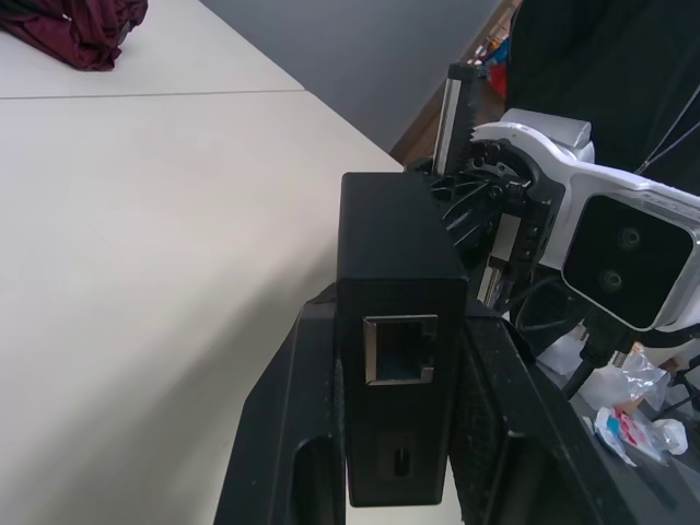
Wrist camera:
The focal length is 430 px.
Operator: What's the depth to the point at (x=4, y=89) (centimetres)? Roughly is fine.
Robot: 26 centimetres from the camera.
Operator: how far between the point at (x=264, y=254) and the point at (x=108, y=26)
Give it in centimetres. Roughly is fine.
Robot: It's about 20 centimetres.
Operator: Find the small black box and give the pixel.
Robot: (x=396, y=328)
